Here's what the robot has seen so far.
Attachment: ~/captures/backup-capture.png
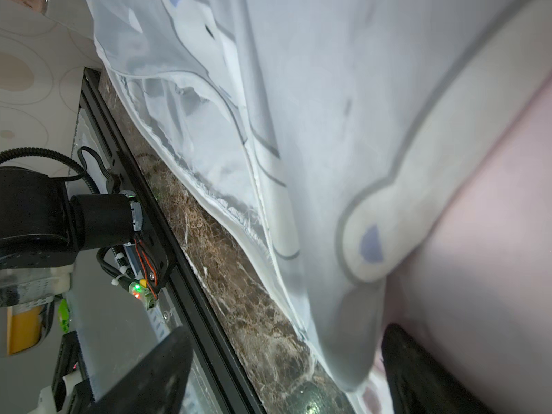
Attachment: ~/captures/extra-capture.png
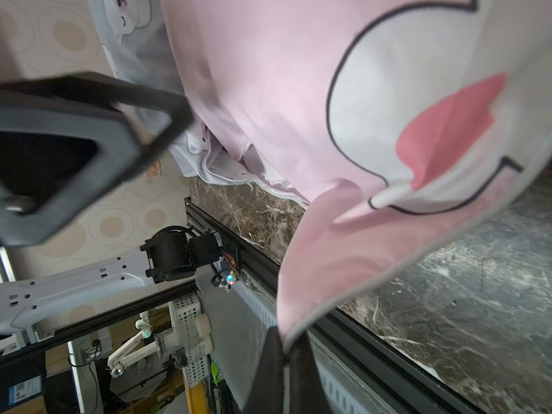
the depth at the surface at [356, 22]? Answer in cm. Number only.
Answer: 6.4
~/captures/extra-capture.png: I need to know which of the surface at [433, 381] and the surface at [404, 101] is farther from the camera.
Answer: surface at [433, 381]
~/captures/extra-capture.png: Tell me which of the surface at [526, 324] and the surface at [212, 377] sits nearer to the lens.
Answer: surface at [526, 324]
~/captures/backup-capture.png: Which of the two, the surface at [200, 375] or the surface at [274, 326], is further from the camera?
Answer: surface at [200, 375]
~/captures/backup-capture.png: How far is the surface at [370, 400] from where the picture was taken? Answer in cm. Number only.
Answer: 14.1
